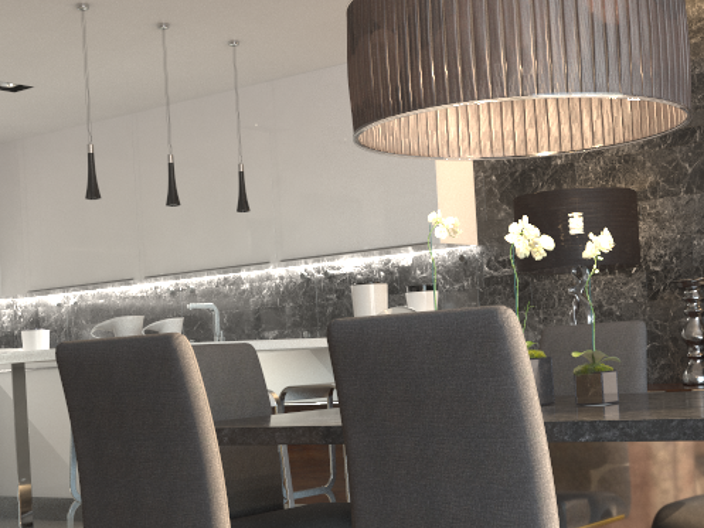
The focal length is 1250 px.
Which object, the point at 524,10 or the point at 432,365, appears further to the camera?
the point at 524,10

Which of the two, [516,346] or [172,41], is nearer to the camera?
[516,346]

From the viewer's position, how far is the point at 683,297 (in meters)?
5.57

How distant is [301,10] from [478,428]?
416 centimetres

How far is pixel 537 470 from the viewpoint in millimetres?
1853

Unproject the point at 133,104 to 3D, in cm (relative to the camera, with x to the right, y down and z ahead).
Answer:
(-129, -95, 764)

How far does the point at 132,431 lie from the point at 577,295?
3842 mm

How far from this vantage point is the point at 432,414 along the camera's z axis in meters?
1.95

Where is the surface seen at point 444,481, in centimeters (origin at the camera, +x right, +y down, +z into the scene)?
(15, 34, 195)

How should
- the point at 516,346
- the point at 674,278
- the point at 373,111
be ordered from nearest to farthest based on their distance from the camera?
the point at 516,346 < the point at 373,111 < the point at 674,278

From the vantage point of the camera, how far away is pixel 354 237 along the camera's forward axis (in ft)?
22.3

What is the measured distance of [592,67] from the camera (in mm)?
2588

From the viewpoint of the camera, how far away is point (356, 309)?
254 inches

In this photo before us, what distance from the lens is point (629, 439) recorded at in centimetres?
218

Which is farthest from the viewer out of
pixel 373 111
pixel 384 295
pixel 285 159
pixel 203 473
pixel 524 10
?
pixel 285 159

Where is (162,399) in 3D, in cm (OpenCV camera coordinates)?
(-35, 25, 233)

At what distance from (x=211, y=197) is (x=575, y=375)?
16.1ft

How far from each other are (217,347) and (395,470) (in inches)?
66.2

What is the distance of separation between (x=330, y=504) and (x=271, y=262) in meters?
3.75

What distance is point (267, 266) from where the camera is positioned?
7.38m

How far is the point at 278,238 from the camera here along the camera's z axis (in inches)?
281

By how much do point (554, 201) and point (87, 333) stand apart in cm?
411

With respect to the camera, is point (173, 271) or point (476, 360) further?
point (173, 271)
